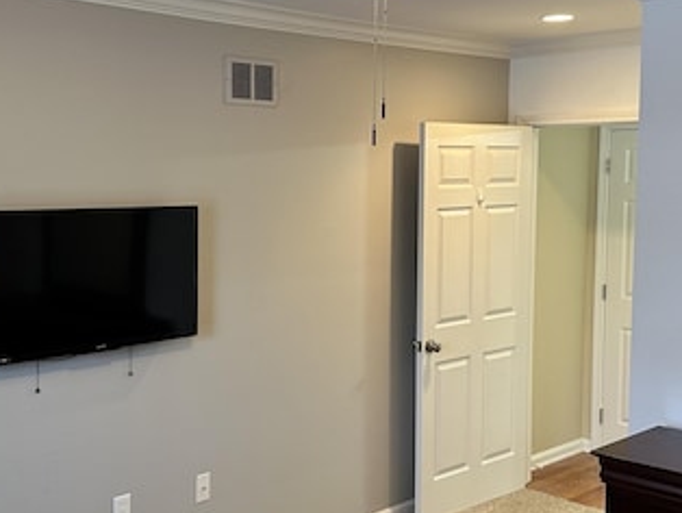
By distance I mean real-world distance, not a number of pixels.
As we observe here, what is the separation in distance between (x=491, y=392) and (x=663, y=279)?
69.8 inches

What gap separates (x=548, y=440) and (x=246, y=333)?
8.59 ft

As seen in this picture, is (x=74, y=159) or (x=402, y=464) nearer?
(x=74, y=159)

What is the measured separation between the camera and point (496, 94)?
5.14 metres

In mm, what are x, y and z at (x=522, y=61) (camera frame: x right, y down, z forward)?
(997, -1075, 5151)

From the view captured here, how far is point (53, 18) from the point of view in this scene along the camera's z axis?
3264 millimetres

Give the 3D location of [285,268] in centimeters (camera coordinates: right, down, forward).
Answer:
(-25, 5, 414)

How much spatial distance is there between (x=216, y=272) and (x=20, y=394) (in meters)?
0.97

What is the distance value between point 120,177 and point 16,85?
0.53 m

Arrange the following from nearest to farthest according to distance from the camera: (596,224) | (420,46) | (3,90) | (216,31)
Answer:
(3,90) < (216,31) < (420,46) < (596,224)

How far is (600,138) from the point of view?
5836 millimetres

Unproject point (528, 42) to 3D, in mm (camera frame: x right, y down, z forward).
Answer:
(994, -1140, 4963)

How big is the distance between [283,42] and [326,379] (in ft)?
5.16

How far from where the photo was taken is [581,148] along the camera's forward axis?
19.0ft

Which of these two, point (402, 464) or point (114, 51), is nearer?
point (114, 51)

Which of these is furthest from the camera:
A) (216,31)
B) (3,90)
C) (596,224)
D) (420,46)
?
(596,224)

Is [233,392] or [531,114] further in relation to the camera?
[531,114]

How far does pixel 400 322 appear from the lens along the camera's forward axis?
4.74 meters

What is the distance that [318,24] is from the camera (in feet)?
13.6

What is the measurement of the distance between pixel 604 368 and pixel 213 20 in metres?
3.52

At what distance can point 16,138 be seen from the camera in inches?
125

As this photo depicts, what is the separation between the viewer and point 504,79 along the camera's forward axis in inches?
204

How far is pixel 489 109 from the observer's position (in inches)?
201
